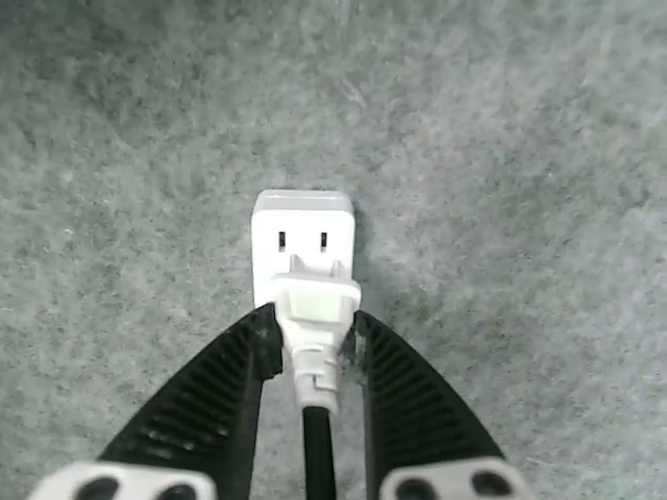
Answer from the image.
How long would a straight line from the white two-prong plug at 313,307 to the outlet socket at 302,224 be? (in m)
0.025 meters
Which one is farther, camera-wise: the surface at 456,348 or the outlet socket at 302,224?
the surface at 456,348
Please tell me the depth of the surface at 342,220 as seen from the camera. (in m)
0.137 meters
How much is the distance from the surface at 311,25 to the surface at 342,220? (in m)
0.055 meters
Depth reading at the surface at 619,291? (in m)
0.172 meters
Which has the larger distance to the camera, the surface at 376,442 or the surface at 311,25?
the surface at 311,25
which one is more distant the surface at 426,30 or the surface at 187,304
the surface at 187,304
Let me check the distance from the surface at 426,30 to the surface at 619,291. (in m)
0.116 meters
